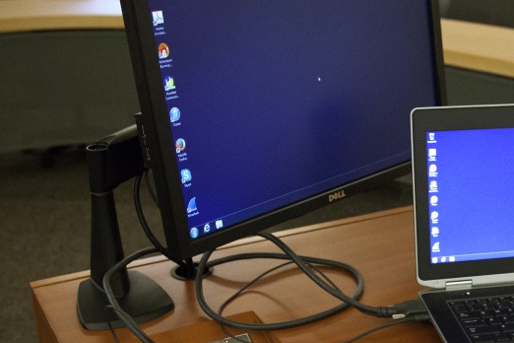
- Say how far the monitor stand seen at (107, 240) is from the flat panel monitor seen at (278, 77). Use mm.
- Roughly 319 mm.
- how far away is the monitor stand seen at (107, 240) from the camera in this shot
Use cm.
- Roughly 159.1 cm.
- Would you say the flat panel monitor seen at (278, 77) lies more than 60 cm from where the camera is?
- Yes.
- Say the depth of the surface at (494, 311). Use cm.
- Roughly 151.9 cm.
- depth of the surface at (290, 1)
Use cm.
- Roughly 151.6 cm.
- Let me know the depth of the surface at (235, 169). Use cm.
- Roughly 150.1 cm.
